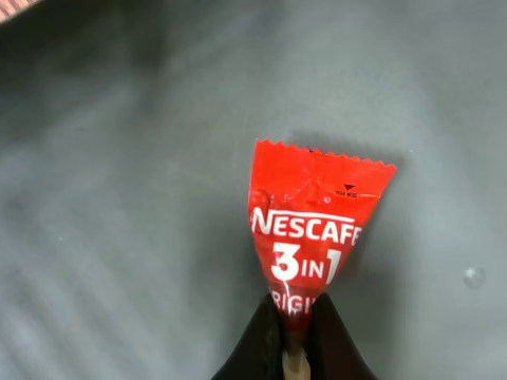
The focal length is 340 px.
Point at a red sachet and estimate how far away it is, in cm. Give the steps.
Location: (315, 191)
Endpoints: (293, 330), (326, 153)
Apparent span = √((326 - 293)² + (330 - 153)²) = 180 px
Physical span ≈ 4.5 cm
Depth = focal length × physical span / apparent span = 340 × 4.5 / 180 = 8.5 cm
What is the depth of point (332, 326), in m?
0.073
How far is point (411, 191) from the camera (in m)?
0.096
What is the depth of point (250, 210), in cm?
8.9
